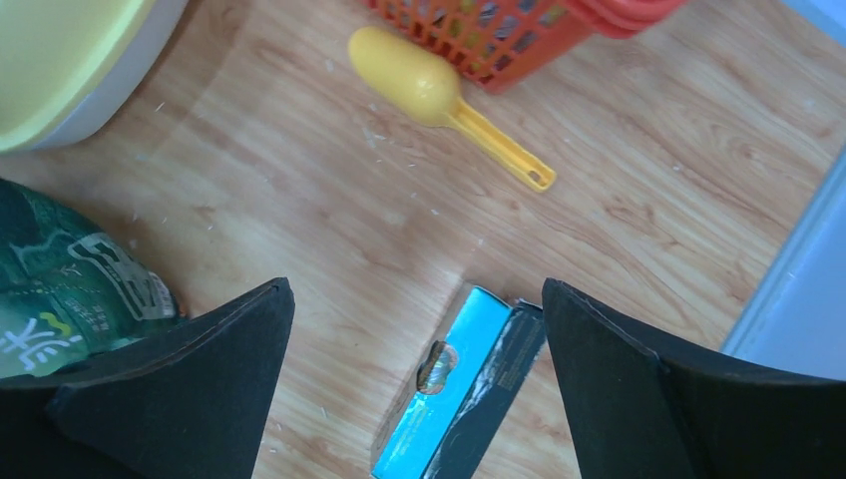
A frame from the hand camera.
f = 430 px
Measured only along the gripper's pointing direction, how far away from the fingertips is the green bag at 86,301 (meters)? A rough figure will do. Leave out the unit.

0.06

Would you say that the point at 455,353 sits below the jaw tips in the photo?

yes

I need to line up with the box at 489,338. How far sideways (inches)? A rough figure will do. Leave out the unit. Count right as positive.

+3

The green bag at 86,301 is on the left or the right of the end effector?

left

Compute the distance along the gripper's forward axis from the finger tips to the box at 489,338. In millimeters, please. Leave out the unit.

89

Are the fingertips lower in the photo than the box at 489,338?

no

